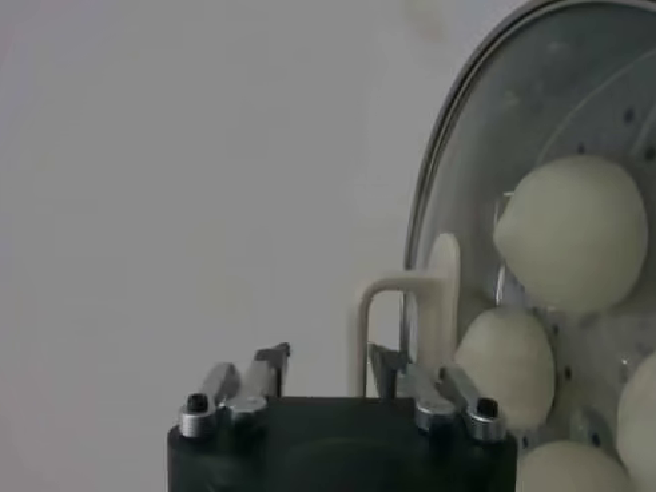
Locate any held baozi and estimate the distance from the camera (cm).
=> Not found
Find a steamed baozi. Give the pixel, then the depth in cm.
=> (572,230), 20cm
